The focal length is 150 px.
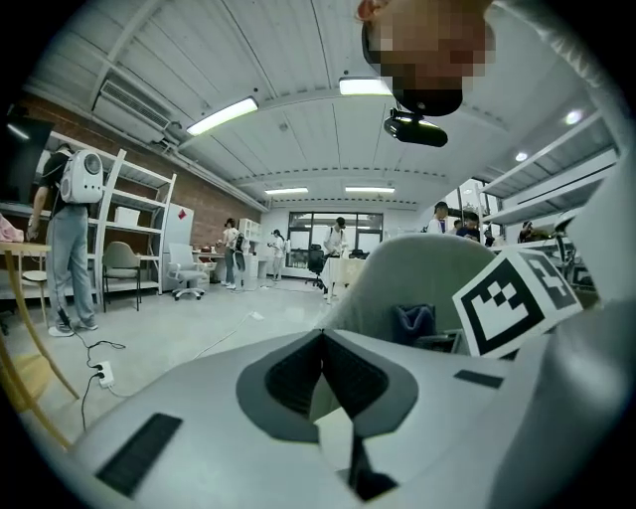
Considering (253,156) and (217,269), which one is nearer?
(253,156)

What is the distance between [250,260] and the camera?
14.373 feet

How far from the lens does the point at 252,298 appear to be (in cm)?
243.1

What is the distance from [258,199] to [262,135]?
10.588 feet

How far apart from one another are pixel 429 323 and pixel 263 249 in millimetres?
5614

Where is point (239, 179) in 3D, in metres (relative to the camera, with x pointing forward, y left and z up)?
(3.767, 2.262, 2.226)

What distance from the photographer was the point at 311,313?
2.02 m

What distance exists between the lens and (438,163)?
236.7cm

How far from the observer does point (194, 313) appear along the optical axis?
1.43 metres

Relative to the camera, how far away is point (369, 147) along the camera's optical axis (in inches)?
94.80

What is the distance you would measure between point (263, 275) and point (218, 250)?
193.8 cm

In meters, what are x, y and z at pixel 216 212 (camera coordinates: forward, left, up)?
(3.525, 2.775, 1.196)

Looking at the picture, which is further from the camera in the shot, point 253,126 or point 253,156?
point 253,156

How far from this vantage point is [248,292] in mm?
2829

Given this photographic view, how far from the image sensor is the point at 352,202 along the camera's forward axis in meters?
4.95

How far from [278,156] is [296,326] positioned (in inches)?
129.13

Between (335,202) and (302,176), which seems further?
(335,202)
